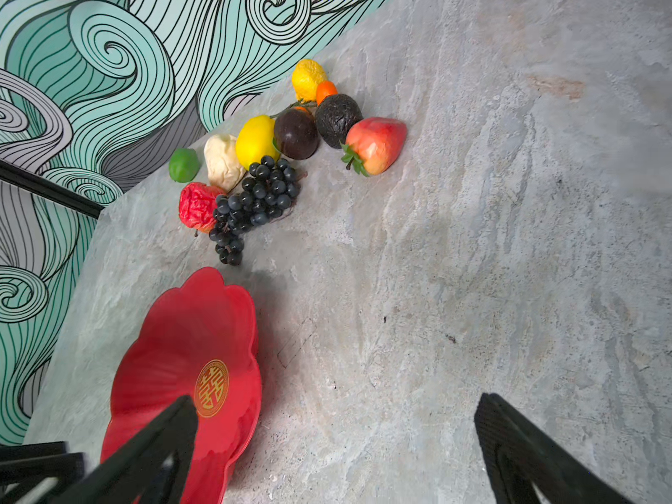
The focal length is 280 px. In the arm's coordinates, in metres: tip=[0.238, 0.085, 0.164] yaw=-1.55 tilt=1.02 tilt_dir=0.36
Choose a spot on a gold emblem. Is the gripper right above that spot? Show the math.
Gold emblem: at (213, 376)
Where the gripper would land: (433, 407)
Error right in the image ~ -0.256 m
Error up in the image ~ 0.027 m
Image right, in the arm's axes = (cos(yaw), sin(yaw)) = (cos(-1.55), sin(-1.55)) = (0.021, -1.000)
Image up, in the arm's axes = (-sin(yaw), cos(yaw)) = (1.000, 0.021)
Move = error right * image right + error up * image up = -0.256 * (0.021, -1.000) + 0.027 * (1.000, 0.021) = (0.022, 0.257) m
Target = tip + move = (0.238, 0.085) + (0.022, 0.257) = (0.260, 0.342) m
Distance to move = sqrt(0.022**2 + 0.257**2) = 0.258 m
Lined up (within 0.02 m)? 0.258 >= 0.02, so no
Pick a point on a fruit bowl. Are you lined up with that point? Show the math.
Fruit bowl: at (191, 354)
Where the gripper would land: (433, 407)
Error right in the image ~ -0.294 m
Error up in the image ~ 0.053 m
Image right, in the arm's axes = (cos(yaw), sin(yaw)) = (cos(-1.55), sin(-1.55)) = (0.021, -1.000)
Image up, in the arm's axes = (-sin(yaw), cos(yaw)) = (1.000, 0.021)
Move = error right * image right + error up * image up = -0.294 * (0.021, -1.000) + 0.053 * (1.000, 0.021) = (0.047, 0.295) m
Target = tip + move = (0.238, 0.085) + (0.047, 0.295) = (0.285, 0.380) m
Distance to move = sqrt(0.047**2 + 0.295**2) = 0.299 m
Lined up (within 0.02 m)? 0.299 >= 0.02, so no
